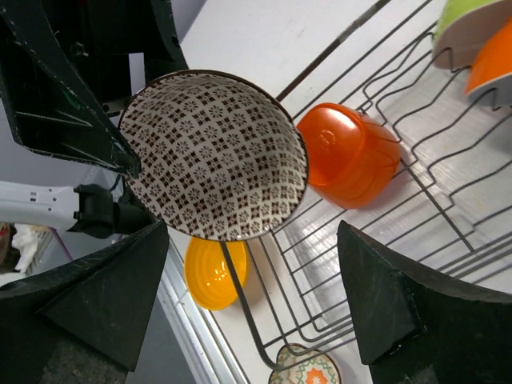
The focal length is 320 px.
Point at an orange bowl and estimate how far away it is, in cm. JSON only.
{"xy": [353, 152], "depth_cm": 30.7}
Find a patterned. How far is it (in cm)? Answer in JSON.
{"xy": [221, 150], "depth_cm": 21.7}
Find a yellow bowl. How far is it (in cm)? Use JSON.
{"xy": [209, 280], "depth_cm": 49.0}
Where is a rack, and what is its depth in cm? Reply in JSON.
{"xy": [443, 210], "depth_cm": 33.7}
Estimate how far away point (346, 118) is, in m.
0.318
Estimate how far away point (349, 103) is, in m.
0.429
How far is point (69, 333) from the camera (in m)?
0.075
